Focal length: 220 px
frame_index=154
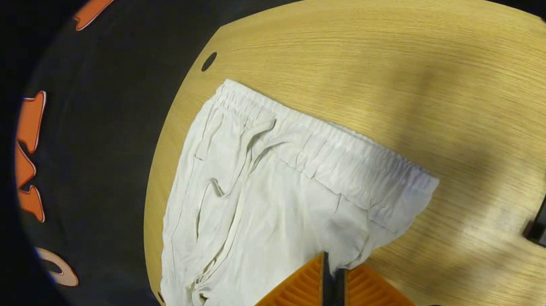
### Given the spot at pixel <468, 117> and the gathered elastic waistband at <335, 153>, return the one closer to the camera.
spot at pixel <468, 117>

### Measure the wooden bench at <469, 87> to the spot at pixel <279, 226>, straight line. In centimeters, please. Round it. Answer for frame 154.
19

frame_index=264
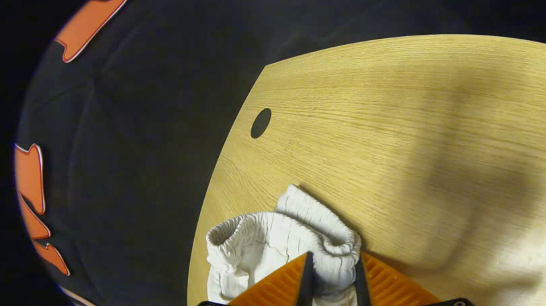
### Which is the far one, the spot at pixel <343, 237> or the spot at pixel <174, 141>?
spot at pixel <174, 141>

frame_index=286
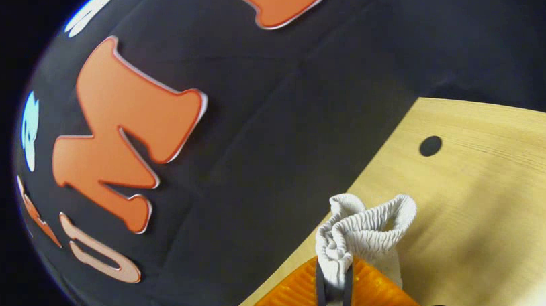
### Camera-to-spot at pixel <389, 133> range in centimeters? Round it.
48

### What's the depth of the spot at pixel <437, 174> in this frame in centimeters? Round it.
28

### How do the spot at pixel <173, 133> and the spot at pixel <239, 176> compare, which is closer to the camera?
spot at pixel <173, 133>

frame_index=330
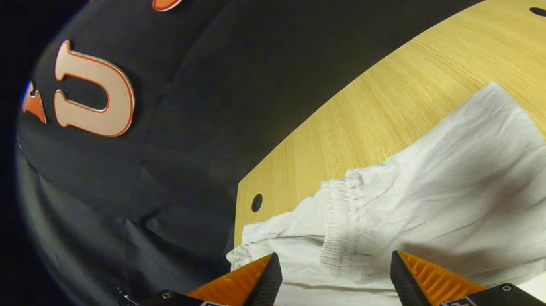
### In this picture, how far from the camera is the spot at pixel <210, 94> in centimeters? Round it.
39

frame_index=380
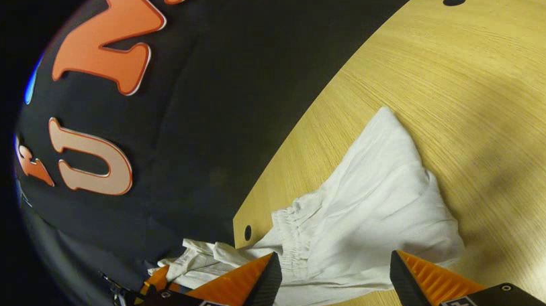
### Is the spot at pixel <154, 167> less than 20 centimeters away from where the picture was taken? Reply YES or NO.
NO

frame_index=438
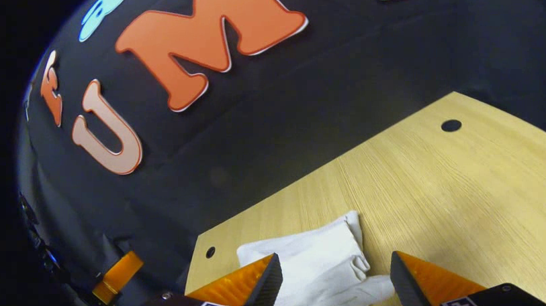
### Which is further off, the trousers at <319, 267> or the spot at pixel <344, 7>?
spot at pixel <344, 7>

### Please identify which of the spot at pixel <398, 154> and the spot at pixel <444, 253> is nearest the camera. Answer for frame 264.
spot at pixel <444, 253>

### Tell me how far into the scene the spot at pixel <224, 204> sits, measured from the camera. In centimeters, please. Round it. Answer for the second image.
37

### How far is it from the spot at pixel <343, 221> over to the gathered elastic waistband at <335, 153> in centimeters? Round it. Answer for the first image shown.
6

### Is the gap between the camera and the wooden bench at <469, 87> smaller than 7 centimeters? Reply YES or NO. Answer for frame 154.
NO

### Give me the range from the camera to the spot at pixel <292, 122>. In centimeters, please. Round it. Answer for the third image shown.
42

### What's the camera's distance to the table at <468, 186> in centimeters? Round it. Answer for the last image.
25

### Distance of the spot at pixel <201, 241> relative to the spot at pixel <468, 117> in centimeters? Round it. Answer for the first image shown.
32

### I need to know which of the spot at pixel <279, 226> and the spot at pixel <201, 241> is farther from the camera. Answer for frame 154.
spot at pixel <201, 241>

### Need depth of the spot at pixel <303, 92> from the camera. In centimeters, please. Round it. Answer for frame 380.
48

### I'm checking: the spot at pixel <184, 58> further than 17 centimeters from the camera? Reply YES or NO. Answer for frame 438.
YES

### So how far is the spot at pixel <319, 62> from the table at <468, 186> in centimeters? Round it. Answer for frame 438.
43

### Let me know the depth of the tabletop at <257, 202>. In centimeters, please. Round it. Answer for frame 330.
53

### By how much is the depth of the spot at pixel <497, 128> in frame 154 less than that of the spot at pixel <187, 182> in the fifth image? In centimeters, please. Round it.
48

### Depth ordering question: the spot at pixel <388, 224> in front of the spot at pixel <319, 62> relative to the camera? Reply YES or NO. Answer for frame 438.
YES

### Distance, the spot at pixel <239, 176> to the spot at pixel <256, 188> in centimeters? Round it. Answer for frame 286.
5

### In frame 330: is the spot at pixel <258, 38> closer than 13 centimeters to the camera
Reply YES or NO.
NO

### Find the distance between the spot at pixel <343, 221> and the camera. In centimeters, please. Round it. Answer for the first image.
13

